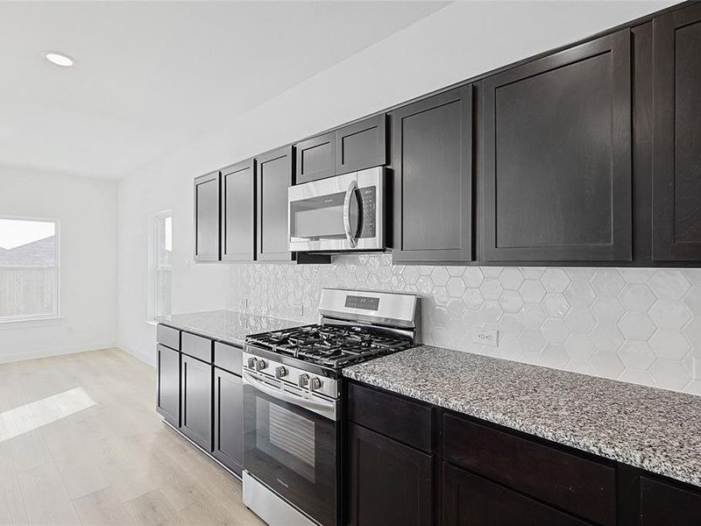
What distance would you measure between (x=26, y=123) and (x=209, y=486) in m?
3.90

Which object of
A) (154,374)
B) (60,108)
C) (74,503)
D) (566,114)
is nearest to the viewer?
(566,114)

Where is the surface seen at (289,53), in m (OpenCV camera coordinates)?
(-0.41, -1.42, 2.81)

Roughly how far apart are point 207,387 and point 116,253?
5057mm

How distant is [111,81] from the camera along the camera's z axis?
126 inches

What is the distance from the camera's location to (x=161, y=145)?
196 inches

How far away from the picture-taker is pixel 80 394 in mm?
4571

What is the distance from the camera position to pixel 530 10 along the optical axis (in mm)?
1936

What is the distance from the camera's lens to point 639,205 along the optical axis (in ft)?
4.44

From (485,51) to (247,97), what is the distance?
7.09ft

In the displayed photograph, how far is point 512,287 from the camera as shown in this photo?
203 cm

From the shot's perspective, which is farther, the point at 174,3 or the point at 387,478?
the point at 174,3

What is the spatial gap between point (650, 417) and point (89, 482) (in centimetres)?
324

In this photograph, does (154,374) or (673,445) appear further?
(154,374)

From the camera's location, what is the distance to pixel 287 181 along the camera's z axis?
282cm

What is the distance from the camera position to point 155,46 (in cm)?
268

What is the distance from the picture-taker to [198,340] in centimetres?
306

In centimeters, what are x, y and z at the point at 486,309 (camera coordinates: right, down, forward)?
(71, 24, 213)

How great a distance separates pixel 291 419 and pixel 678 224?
185cm

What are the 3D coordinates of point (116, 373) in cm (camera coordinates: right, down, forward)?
(-303, 142, 541)

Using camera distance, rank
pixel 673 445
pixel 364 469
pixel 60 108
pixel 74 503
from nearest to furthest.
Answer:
pixel 673 445
pixel 364 469
pixel 74 503
pixel 60 108

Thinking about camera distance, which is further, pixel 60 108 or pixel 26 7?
pixel 60 108

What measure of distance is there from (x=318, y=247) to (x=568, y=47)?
5.21 feet
